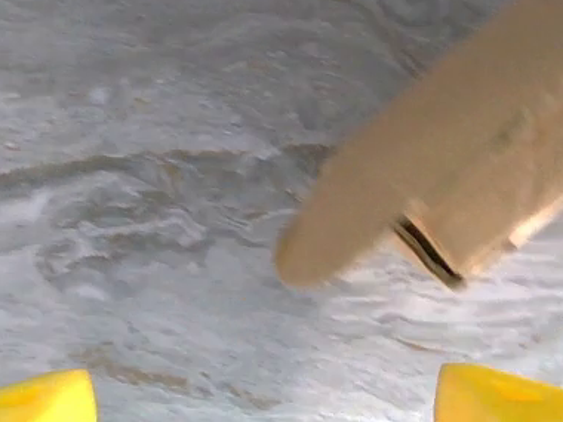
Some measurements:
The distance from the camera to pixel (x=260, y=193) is 33.2 cm.
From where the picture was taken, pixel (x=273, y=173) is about 33.1 cm away.
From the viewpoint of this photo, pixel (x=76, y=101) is 33.5 cm away.
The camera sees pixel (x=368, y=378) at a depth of 33.3 cm.
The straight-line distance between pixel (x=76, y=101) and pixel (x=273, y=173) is 12.5 cm.
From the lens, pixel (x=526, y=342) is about 32.7 cm away.
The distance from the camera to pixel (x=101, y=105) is 33.5 cm.
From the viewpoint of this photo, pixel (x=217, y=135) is 33.2 cm away.
